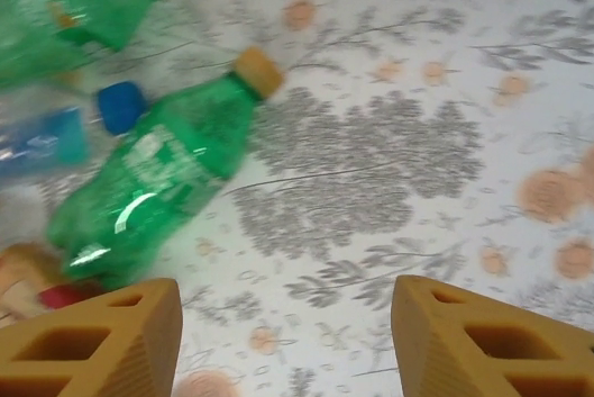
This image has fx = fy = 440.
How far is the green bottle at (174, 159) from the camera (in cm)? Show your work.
Real span: about 14.8 cm
Edges: (68, 274), (247, 82)
Span in pixels = sqrt((247 - 68)^2 + (274 - 82)^2) = 262 px
Depth = focal length * real span / span in pixels = 440 * 14.8 / 262 = 24.9 cm
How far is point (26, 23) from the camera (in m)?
0.248
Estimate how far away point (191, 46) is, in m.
0.295
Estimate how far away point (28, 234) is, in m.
0.297
